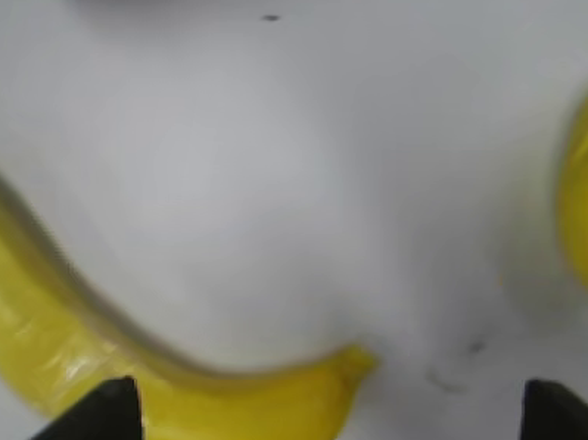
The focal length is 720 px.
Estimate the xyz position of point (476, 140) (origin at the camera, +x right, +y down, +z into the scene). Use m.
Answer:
(0.068, -0.030, 0.269)

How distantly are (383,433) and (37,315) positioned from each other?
131 millimetres

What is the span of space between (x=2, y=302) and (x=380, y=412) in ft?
0.451

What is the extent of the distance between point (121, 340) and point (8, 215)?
5.5 cm

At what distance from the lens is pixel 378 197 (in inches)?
10.33

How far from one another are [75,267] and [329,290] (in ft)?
0.291

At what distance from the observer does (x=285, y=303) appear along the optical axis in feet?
0.854

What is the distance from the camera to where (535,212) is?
0.875 ft

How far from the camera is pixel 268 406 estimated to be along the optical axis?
0.230 meters

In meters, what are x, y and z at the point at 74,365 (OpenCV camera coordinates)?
(-0.067, 0.045, 0.224)

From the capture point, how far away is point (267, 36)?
0.829ft

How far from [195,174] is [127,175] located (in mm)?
23

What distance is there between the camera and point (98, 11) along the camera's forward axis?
24.9 centimetres

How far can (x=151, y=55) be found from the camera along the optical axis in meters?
0.251

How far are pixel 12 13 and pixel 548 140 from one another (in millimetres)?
194

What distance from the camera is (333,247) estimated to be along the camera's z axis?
0.851ft

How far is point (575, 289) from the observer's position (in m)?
0.269

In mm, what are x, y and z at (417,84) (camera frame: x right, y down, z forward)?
(45, -50, 265)
